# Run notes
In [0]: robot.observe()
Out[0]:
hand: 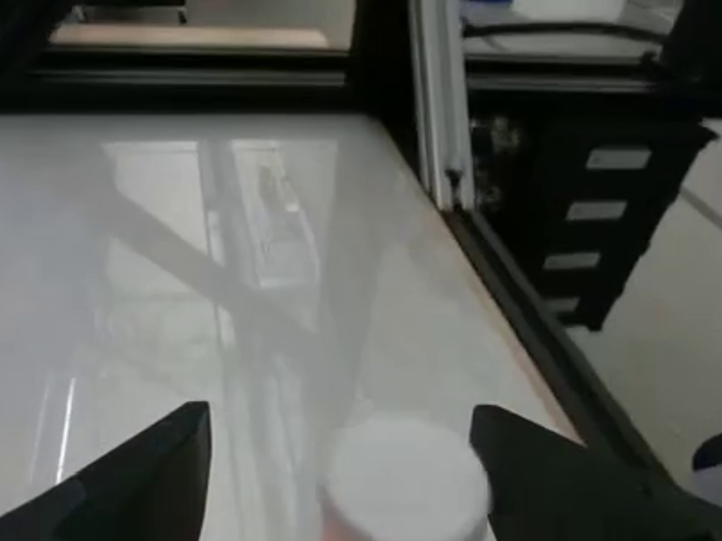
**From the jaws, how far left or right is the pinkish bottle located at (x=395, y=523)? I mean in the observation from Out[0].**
0.004m to the right.

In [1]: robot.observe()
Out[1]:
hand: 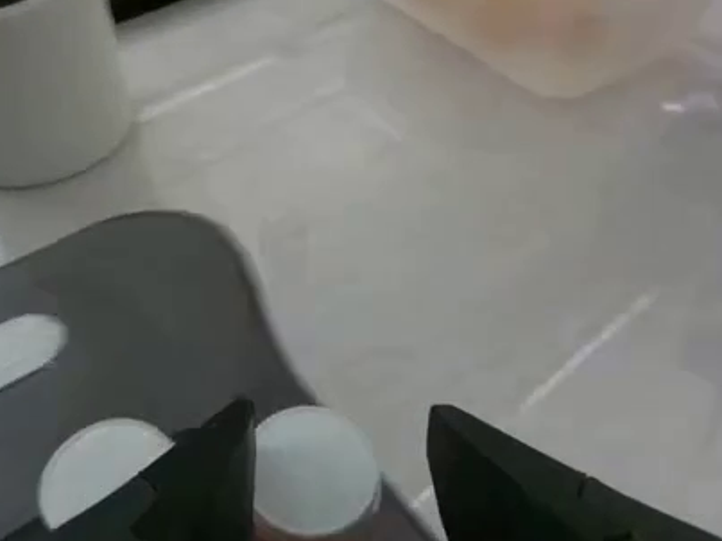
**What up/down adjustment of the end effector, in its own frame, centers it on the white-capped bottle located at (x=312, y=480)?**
0.008m down.

